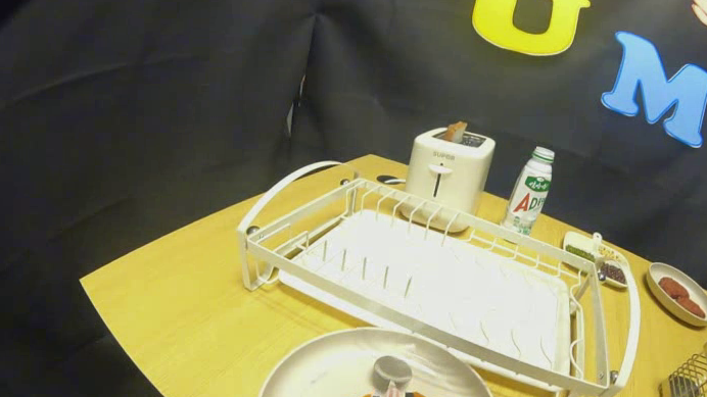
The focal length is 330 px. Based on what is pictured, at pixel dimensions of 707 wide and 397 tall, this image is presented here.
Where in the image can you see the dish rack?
[440,280]

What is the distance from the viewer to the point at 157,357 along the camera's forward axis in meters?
0.243

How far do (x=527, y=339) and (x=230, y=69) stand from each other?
905 millimetres

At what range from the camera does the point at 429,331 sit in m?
0.250

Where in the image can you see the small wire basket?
[701, 388]

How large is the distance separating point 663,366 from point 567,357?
0.654ft

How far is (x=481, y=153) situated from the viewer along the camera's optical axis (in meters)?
0.491

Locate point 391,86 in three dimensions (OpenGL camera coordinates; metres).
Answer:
(0.097, 0.375, -0.912)

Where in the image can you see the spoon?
(392, 390)

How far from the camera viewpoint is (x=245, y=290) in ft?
1.178

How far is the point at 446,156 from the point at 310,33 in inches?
28.52

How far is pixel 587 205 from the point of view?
0.762 m

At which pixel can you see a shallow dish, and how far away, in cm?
(680, 294), 41.1 cm

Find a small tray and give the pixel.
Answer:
(596, 256)

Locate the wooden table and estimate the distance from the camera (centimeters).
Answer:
[185, 316], 30.3 centimeters

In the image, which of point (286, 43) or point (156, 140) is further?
point (286, 43)

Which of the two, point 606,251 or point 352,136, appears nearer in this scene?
point 606,251

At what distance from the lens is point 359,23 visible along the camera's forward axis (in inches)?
34.74

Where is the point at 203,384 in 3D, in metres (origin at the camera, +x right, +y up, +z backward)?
(-0.137, -0.170, -0.224)

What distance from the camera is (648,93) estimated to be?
0.596 m

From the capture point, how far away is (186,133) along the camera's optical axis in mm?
750

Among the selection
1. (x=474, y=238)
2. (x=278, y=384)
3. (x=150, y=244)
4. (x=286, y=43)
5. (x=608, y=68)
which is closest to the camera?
(x=278, y=384)

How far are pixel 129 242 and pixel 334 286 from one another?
0.676 metres
